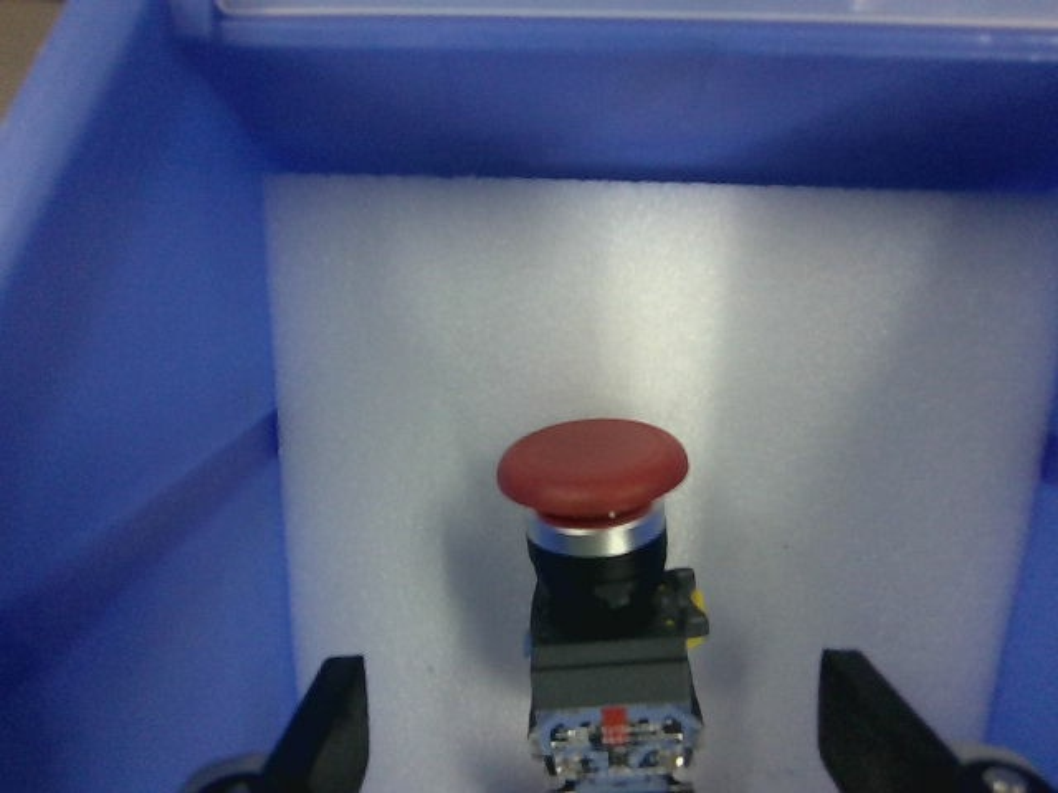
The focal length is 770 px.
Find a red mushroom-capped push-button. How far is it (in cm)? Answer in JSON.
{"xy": [592, 471], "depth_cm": 15.2}
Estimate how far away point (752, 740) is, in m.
0.197
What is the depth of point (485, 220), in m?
0.169
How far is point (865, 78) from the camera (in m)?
0.128
